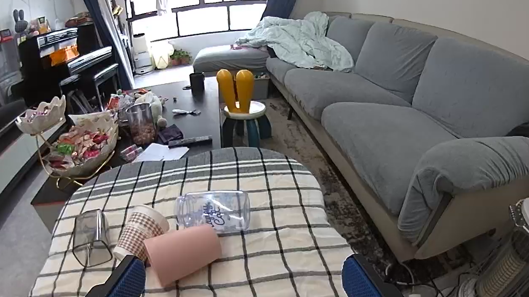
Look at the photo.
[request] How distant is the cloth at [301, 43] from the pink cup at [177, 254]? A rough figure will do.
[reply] 2233 mm
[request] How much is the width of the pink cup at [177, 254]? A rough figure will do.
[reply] 66 mm
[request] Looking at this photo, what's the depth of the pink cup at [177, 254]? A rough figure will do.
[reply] 345 mm
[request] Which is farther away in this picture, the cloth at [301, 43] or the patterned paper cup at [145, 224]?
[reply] the cloth
